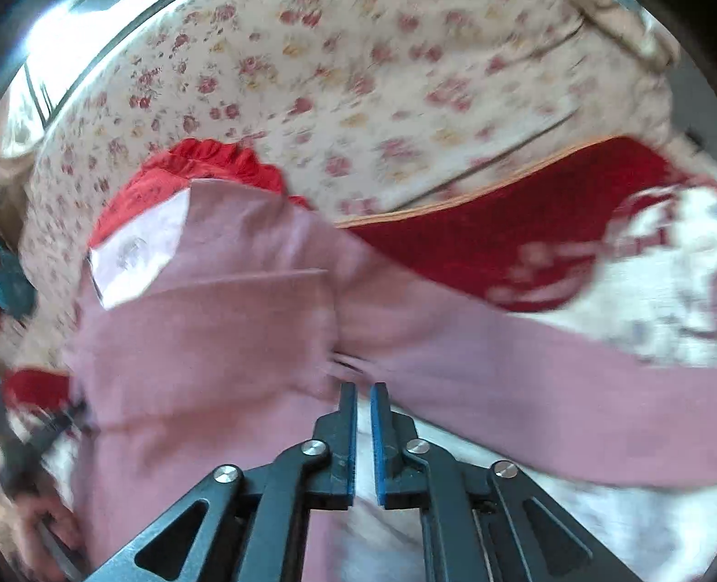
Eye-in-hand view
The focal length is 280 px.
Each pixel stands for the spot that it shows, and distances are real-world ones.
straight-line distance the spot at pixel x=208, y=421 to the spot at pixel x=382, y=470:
0.173 m
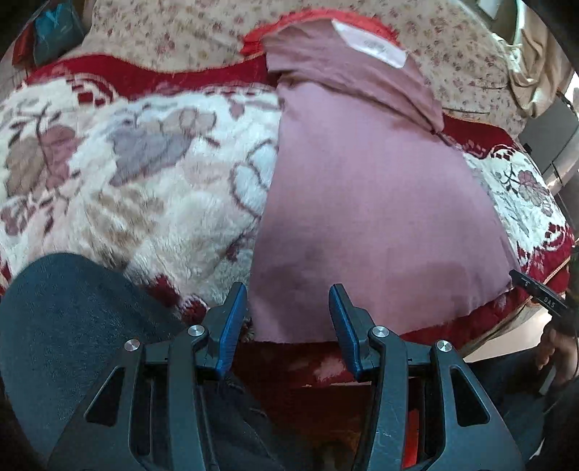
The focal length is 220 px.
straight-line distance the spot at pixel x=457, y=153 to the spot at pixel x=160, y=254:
0.515 m
